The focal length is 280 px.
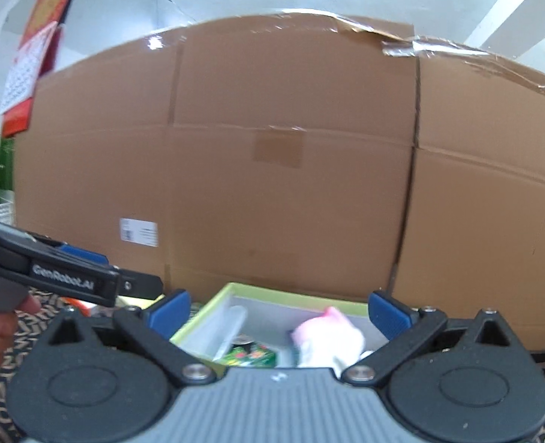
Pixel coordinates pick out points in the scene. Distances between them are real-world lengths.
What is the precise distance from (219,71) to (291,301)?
0.32 m

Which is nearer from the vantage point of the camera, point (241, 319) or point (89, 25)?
point (241, 319)

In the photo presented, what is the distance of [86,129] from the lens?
42.4cm

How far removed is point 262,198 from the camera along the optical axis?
1.171 feet

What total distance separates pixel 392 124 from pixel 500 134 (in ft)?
0.50

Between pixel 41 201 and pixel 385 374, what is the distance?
2.430 ft

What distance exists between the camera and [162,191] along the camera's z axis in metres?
0.39

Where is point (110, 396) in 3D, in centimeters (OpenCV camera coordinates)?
(-3.2, 3.5, 4.1)

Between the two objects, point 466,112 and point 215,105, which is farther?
point 215,105

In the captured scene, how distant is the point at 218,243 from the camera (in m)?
0.38

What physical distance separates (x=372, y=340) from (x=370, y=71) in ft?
1.11

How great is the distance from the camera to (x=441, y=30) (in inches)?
52.45

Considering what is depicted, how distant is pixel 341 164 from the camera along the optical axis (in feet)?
1.06

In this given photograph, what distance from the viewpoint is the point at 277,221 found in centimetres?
35.7

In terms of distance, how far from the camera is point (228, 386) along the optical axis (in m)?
0.05

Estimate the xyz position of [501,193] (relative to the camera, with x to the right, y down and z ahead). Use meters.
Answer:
(0.291, -0.036, 0.268)

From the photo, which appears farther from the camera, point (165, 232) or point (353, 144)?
point (165, 232)

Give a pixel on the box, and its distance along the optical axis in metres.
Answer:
(217, 300), 0.312 metres
